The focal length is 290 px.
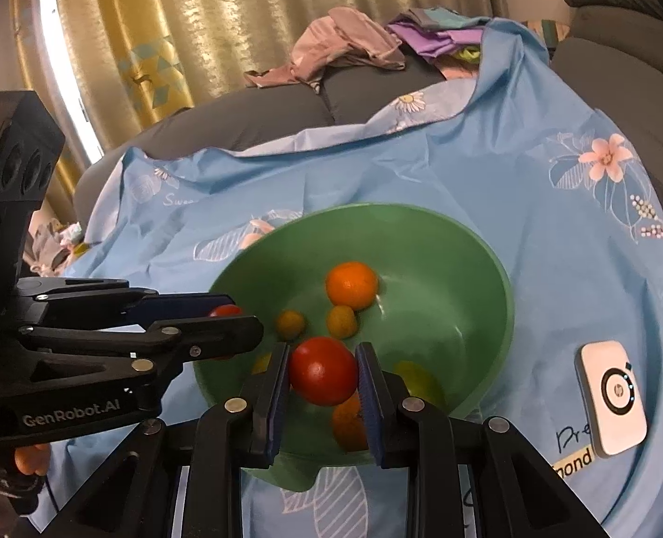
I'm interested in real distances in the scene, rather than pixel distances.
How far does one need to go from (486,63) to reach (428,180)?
0.979 ft

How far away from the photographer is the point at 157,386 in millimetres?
71

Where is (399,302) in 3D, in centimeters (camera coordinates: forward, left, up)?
(24.6, -5.9, -2.9)

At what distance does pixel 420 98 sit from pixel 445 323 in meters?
0.464

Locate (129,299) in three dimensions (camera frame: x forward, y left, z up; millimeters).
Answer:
(121, 103, -15)

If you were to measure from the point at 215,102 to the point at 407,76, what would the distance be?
446mm

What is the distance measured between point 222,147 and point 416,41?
0.486 metres

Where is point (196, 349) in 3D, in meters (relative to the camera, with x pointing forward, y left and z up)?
(0.103, 0.054, -0.032)

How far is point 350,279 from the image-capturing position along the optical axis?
240 mm

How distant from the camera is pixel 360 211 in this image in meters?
0.248

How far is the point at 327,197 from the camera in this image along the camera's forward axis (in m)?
0.419

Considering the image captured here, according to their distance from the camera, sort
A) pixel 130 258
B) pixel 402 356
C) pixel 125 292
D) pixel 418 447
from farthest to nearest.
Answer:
pixel 130 258 → pixel 402 356 → pixel 125 292 → pixel 418 447

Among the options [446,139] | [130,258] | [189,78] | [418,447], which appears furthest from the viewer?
[189,78]

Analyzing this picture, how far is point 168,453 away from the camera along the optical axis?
0.058 meters

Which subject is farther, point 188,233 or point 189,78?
point 189,78

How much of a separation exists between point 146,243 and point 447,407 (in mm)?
477

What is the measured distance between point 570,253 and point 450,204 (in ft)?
0.565

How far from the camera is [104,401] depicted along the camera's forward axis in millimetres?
52

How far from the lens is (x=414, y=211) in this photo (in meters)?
0.226

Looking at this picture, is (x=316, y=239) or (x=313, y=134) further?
(x=313, y=134)

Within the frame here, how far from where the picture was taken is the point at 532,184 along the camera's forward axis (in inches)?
14.30

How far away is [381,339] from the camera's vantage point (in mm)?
227
